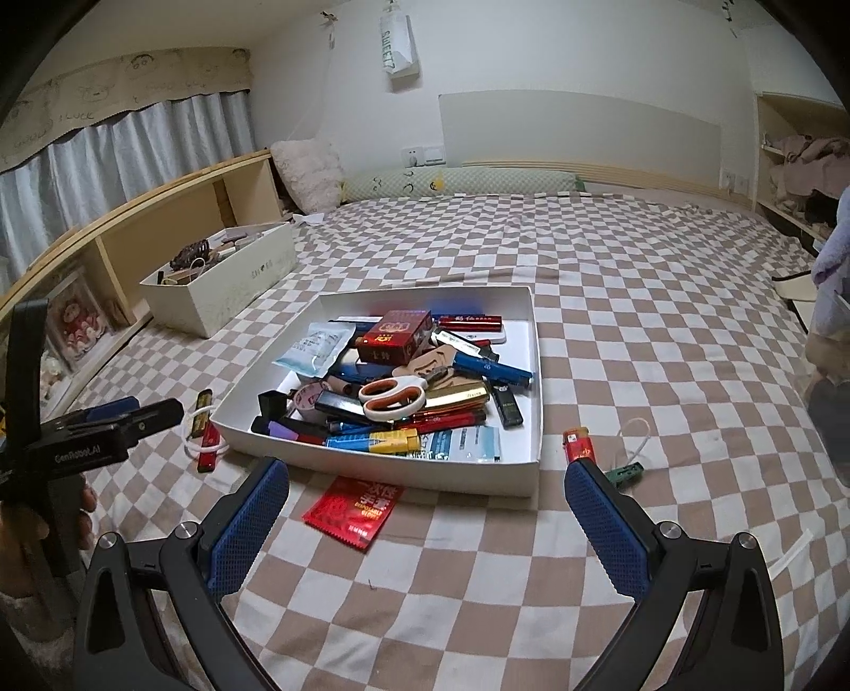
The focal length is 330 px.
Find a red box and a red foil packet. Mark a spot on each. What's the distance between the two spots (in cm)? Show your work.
Red box: pixel (397, 337), depth ~ 33.5 cm
Red foil packet: pixel (352, 510), depth ~ 23.6 cm
Offset in the image plane ~ 14.6 cm
Depth offset = 33.5 - 23.6 = 9.9 cm
Straight-line distance = sqrt(offset in the image plane**2 + depth offset**2) = sqrt(14.6**2 + 9.9**2) = 17.6 cm
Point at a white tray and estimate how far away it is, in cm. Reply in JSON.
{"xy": [511, 476], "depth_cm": 21.2}
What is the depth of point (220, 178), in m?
0.927
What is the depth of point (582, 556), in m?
0.181
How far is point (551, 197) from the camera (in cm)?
91.0
